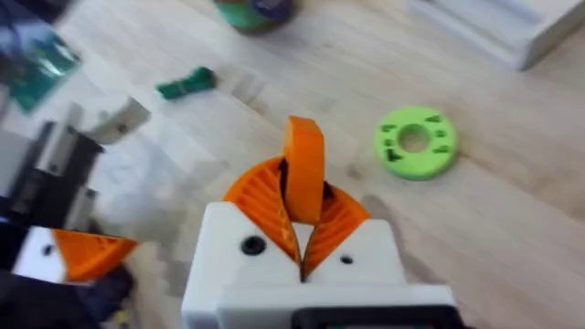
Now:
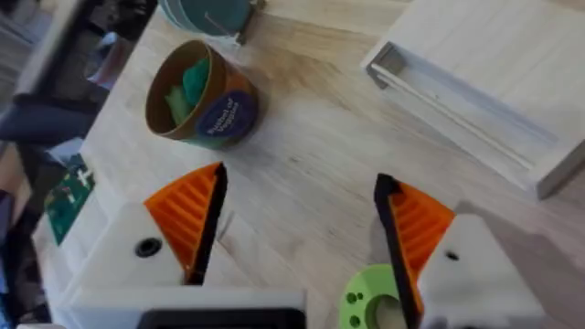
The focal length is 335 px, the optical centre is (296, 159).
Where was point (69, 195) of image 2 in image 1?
[45, 68]
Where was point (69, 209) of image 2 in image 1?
[44, 79]
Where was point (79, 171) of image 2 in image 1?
[61, 47]
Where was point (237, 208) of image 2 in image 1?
[266, 79]
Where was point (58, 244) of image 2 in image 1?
[25, 113]
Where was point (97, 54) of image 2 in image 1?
out of view
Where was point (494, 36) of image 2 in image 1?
out of view
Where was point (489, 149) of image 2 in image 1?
[489, 39]
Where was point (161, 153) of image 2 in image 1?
[177, 36]
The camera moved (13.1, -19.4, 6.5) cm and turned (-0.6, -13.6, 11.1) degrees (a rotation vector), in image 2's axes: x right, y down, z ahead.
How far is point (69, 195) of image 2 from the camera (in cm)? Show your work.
Match in image 1: (45, 68)
Lens distortion: small
Corrected for the turn = (45, 68) rotated by (0.6, 13.6, -11.1) degrees = (141, 113)
Shift in y = 113 − 195 = -82 px
Pixels from centre = 113 − 159 = -46 px
Depth = (focal length × move down − pixels from centre × move ahead) / shift = (335 × (-19.4) − (-46) × 6.5) / (-82) = (-6499 − (-299)) / (-82) = -6200 / (-82) = 75.6 cm
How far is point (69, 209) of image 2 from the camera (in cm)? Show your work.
Match in image 1: (44, 79)
Lens distortion: small
Corrected for the turn = (44, 79) rotated by (0.6, 13.6, -11.1) degrees = (142, 123)
Shift in y = 123 − 209 = -86 px
Pixels from centre = 123 − 159 = -36 px
Depth = (focal length × move down − pixels from centre × move ahead) / shift = (335 × (-19.4) − (-36) × 6.5) / (-86) = (-6499 − (-234)) / (-86) = -6265 / (-86) = 72.8 cm
